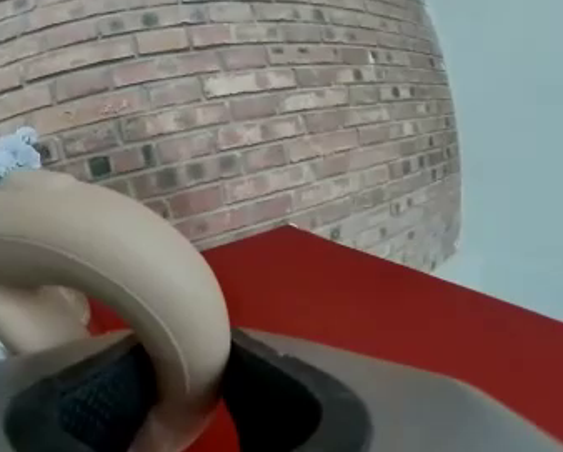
1. Say the depth of the surface at [312, 129].
Roughly 62.3 cm.
2. Give me the depth of the surface at [290, 65].
56.4 cm from the camera.
3. How far is the surface at [102, 67] from me, looking through this camera?
The depth is 34.7 cm.
4. Checking: how far is the surface at [197, 309] from the surface at [312, 129]?
roughly 61.2 cm
5. What is the depth value of the surface at [174, 0]?
It's 39.2 cm away.
